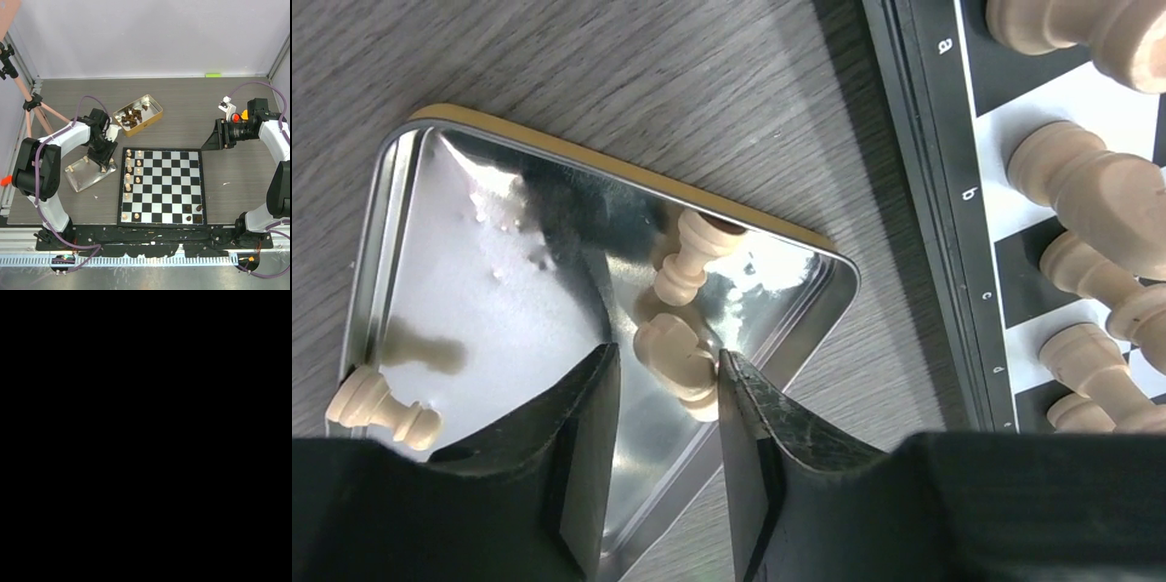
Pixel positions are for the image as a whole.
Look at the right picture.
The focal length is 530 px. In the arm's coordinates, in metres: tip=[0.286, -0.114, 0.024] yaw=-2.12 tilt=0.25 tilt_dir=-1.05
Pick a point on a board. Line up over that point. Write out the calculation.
Board: pixel (938, 183)
Spot straight below the gripper: (663, 356)
Gap right in the picture ≈ 0.058 m
Gap up in the picture ≈ 0.057 m
Picture right, in the arm's axes = (cos(yaw), sin(yaw)) = (cos(-2.12), sin(-2.12)) = (-0.522, -0.853)
Picture up, in the arm's axes = (-sin(yaw), cos(yaw)) = (0.853, -0.522)
Move = gap right × picture right + gap up × picture up = 0.058 × (-0.522, -0.853) + 0.057 × (0.853, -0.522) = (0.018, -0.079) m
New position = tip + move = (0.286, -0.114) + (0.018, -0.079) = (0.304, -0.193) m
Length of the move = √(0.018² + (-0.079)²) = 0.081 m
Lined up before moving (within 0.02 m)? 0.081 ≥ 0.02, so no
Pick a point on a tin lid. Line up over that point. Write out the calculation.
Tin lid: pixel (464, 267)
Spot straight below the gripper: (663, 356)
Gap right in the picture ≈ -0.050 m
Gap up in the picture ≈ 0.028 m
Picture right, in the arm's axes = (cos(yaw), sin(yaw)) = (cos(-2.12), sin(-2.12)) = (-0.522, -0.853)
Picture up, in the arm's axes = (-sin(yaw), cos(yaw)) = (0.853, -0.522)
Move = gap right × picture right + gap up × picture up = -0.050 × (-0.522, -0.853) + 0.028 × (0.853, -0.522) = (0.050, 0.028) m
New position = tip + move = (0.286, -0.114) + (0.050, 0.028) = (0.336, -0.086) m
Length of the move = √(0.050² + 0.028²) = 0.057 m
Lined up before moving (within 0.02 m)? 0.057 ≥ 0.02, so no
